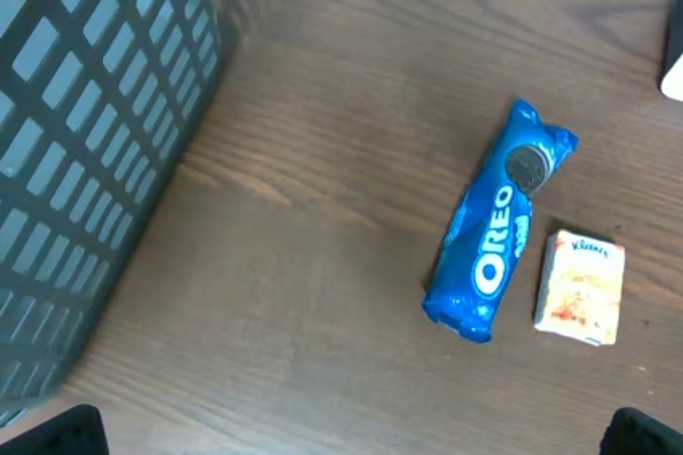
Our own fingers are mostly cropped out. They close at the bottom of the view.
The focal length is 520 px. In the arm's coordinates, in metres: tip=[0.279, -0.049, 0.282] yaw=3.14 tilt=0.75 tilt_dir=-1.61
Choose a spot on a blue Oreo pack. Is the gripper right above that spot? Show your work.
Blue Oreo pack: pixel (487, 233)
Spot straight below the gripper: (334, 415)
Error right in the picture ≈ 0.110 m
Error up in the picture ≈ 0.129 m
Picture right, in the arm's axes = (cos(yaw), sin(yaw)) = (cos(3.14), sin(3.14)) = (-1.000, 0.002)
Picture up, in the arm's axes = (-sin(yaw), cos(yaw)) = (-0.002, -1.000)
Move = error right × picture right + error up × picture up = 0.110 × (-1.000, 0.002) + 0.129 × (-0.002, -1.000) = (-0.110, -0.129) m
Goal = tip + move = (0.279, -0.049) + (-0.110, -0.129) = (0.169, -0.178) m
Distance to move = √((-0.110)² + (-0.129)²) = 0.170 m
Lined up (within 0.02 m)? 0.170 ≥ 0.02, so no
